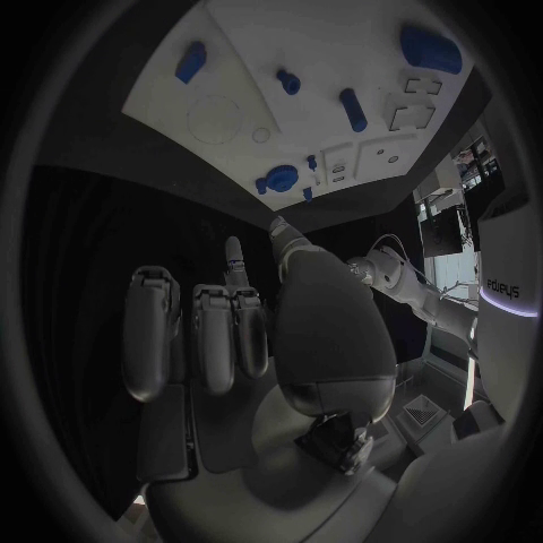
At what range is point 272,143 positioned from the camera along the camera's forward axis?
18.7cm

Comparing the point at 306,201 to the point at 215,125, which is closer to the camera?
the point at 215,125

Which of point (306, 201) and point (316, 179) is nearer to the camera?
point (316, 179)

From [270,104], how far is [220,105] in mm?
54

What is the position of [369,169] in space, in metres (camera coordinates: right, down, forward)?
(0.216, -0.173, 0.252)

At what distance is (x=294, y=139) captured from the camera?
0.18 metres

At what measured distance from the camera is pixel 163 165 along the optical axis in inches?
6.83

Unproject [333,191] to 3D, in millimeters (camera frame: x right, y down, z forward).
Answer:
(175, -169, 363)

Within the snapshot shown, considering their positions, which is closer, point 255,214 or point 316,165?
point 316,165

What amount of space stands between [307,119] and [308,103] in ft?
0.08

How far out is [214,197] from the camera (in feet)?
0.98

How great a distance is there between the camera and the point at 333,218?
1.964 ft

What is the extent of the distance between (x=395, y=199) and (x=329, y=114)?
525 mm

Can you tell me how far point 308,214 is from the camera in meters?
0.51

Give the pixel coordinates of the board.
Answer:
(328, 46)

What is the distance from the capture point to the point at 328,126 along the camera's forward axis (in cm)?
15.9

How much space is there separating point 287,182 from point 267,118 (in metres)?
0.13

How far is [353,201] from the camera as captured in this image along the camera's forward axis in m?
0.44
